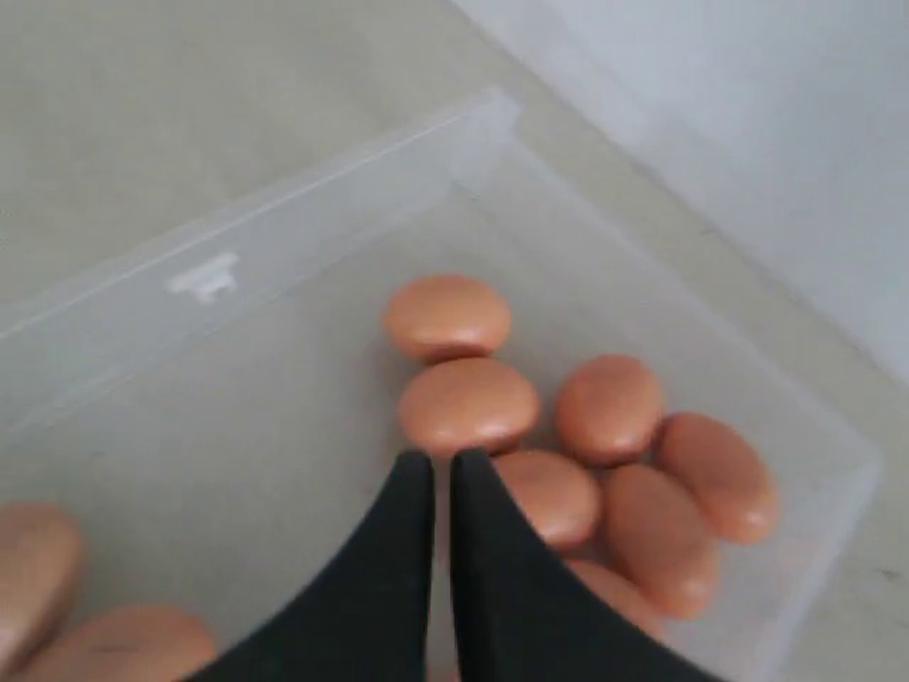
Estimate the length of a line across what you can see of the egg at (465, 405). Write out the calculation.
True size ~ 5.6 cm
Edges: (396, 413), (537, 398)
Size in the image = sqrt((537 - 396)**2 + (413 - 398)**2) = 142 px
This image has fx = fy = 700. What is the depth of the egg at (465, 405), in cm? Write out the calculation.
Depth = focal length * true size / size in the image = 700 * 5.6 / 142 = 27.6 cm
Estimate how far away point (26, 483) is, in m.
0.26
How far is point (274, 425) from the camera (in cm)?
29.1
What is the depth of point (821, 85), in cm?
36.0
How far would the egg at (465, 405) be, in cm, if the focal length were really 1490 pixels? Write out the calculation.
Depth = focal length * true size / size in the image = 1490 * 5.6 / 142 = 58.8 cm
